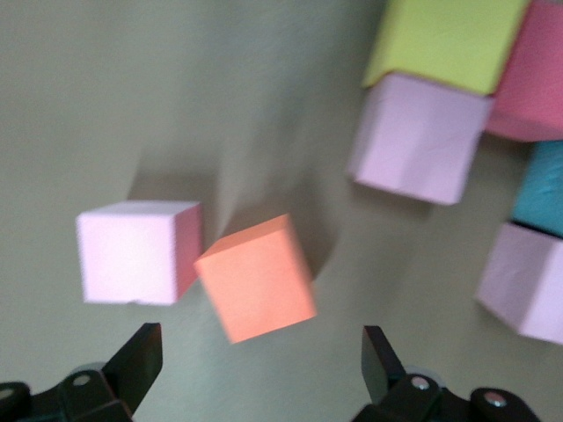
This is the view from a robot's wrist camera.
### Would the gripper still be short of the yellow block at column 454, row 43 after advancing 0.09 metres in the direction it points?
no

### How big is the gap between the gripper tips and the light pink block at column 521, row 289, in metres? Leave out the unit.
0.181

### How far to go forward till I'm level with the orange block at column 255, row 274, in metres? Leave out the unit.
0.056

### How far does the TCP still need to travel forward to reach the level of the lilac block at column 420, row 127, in metres? Leave out the unit.
0.041

### how far should the hand go to the side and up or down to be in front of the yellow block at column 454, row 43
(in metres) Leave out the unit. Use signs: + is right and up.
[+0.105, +0.155]

